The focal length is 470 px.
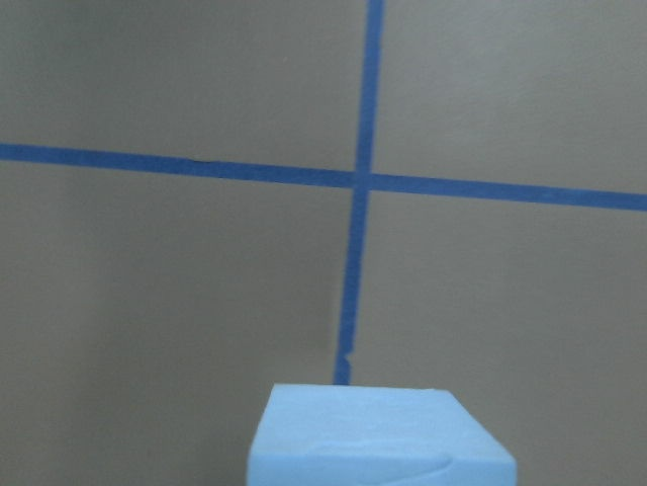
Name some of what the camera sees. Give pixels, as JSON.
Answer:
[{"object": "blue block", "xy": [380, 438]}]

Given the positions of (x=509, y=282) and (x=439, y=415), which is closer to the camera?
(x=439, y=415)

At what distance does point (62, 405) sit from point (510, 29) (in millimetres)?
359

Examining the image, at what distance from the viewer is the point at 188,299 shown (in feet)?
0.933

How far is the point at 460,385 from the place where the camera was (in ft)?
0.920

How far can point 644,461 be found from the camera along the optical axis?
27.7 centimetres

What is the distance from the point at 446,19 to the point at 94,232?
0.254 meters

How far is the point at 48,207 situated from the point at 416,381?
250 millimetres

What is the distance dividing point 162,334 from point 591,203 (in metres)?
0.274

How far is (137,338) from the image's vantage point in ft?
0.931

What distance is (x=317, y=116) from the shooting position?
11.35 inches

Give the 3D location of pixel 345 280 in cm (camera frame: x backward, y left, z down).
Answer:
(-28.4, -1.3, 2.4)

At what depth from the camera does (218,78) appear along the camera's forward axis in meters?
0.290

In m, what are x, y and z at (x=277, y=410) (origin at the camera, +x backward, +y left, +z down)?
(-0.142, 0.014, 0.052)

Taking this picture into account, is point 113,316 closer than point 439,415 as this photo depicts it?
No

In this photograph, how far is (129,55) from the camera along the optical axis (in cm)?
29.1

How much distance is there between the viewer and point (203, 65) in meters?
0.290
